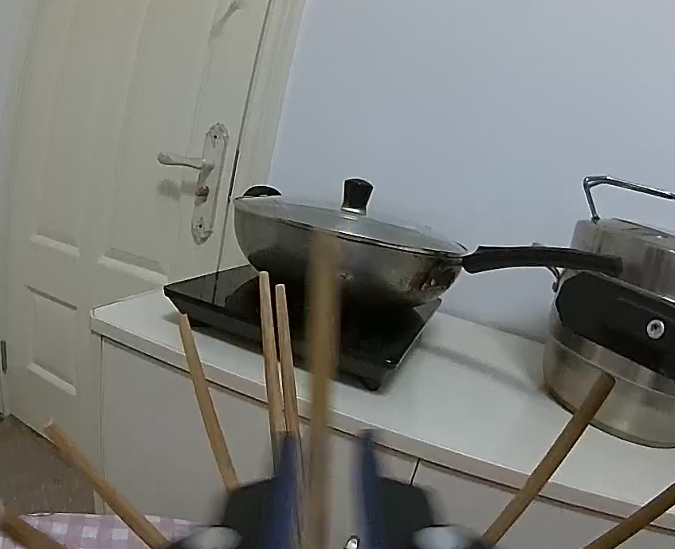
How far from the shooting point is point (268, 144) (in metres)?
0.95

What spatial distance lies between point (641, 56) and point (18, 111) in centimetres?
158.6

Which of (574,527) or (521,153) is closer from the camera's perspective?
(574,527)

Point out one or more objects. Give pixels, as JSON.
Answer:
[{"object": "wok", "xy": [346, 242]}]

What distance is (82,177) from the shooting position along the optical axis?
1143mm

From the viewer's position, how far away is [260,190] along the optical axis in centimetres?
79.7

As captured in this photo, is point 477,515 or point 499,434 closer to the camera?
point 477,515

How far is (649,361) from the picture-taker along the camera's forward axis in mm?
121

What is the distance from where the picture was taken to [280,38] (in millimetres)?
915

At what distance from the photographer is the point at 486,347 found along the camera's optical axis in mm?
730

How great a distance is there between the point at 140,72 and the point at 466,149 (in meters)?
0.77

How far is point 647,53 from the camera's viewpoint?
70.6cm

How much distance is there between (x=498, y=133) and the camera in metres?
0.82

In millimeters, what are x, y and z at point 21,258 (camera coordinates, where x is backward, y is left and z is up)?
(-1270, 946, 71)

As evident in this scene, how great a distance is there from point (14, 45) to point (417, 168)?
1.30 metres

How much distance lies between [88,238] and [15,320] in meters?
0.47

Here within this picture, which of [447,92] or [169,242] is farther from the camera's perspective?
[169,242]

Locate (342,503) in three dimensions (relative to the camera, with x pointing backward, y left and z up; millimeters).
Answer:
(-443, -6, -221)
